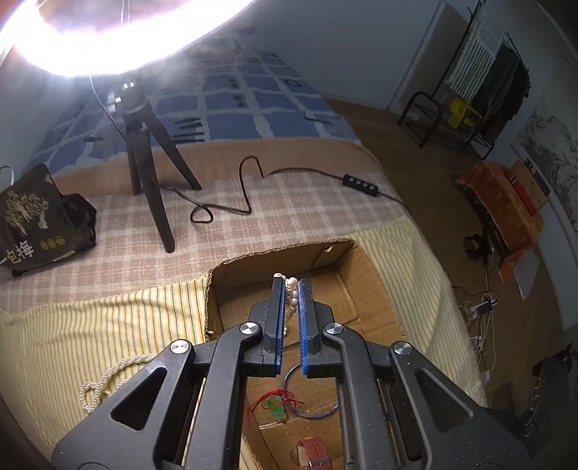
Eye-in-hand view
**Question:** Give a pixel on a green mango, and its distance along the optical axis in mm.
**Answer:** I can't spot any green mango.

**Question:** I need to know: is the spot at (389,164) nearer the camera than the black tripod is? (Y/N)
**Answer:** N

